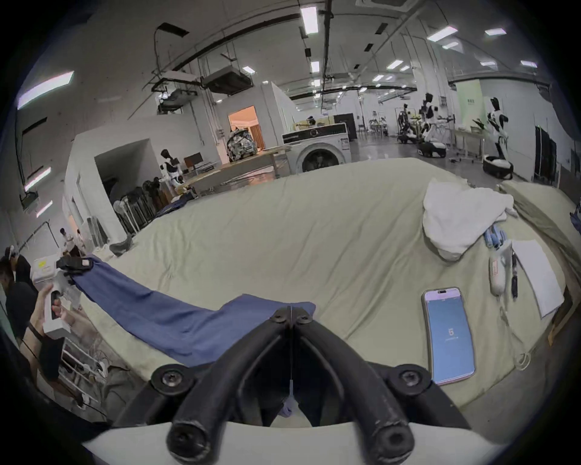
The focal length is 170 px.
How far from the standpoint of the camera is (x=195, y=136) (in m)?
5.129

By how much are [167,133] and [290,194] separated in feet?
19.655

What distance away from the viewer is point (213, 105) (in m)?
4.961

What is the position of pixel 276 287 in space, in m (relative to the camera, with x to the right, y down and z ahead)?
(-0.028, 0.109, 0.328)

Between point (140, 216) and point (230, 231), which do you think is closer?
point (230, 231)

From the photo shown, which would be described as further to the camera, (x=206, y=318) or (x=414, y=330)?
(x=206, y=318)

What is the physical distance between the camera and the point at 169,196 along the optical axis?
4.136 metres

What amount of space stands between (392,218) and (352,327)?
310 millimetres

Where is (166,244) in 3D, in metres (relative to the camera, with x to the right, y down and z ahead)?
(-0.554, 0.051, 0.638)

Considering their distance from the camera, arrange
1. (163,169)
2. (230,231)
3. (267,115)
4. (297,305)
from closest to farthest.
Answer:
(297,305) → (230,231) → (163,169) → (267,115)

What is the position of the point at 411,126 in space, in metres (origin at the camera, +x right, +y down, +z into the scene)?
(4.347, -3.789, 4.388)

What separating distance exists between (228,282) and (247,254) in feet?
0.314

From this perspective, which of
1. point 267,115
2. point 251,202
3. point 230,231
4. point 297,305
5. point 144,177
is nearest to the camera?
point 297,305

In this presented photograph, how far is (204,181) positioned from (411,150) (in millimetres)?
5366

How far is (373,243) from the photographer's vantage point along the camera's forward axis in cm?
34.7

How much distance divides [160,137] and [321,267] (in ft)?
20.190

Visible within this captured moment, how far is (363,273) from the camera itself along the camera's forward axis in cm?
29.4

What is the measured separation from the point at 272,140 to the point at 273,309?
6.603 metres

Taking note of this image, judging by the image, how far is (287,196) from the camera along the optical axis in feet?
2.355

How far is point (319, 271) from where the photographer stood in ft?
1.092

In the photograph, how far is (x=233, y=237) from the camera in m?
0.535

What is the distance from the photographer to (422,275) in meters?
0.241
